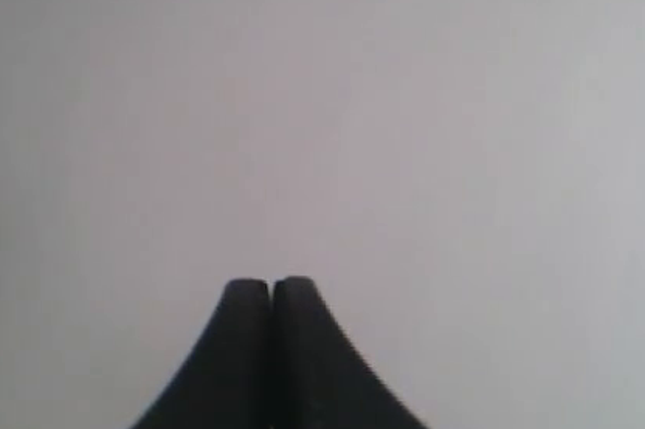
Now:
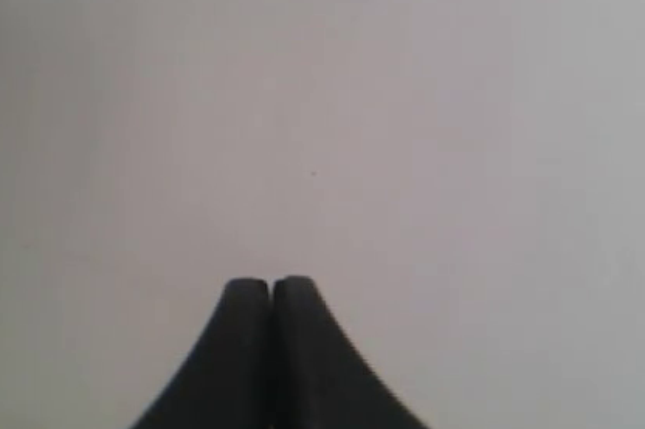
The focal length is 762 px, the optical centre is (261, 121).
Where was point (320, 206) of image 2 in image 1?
hidden
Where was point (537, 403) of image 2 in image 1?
out of view
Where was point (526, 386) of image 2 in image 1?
out of view
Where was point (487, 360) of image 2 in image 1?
out of view
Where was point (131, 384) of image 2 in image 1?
out of view
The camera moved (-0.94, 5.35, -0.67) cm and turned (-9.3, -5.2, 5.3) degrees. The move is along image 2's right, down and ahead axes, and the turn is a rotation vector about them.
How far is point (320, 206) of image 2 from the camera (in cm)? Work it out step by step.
Same point in image 1: hidden, so can't triangulate
Depth ≈ 81.4 cm
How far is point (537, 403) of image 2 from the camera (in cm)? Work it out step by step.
Same point in image 1: out of view, so can't triangulate
Depth ≈ 76.8 cm
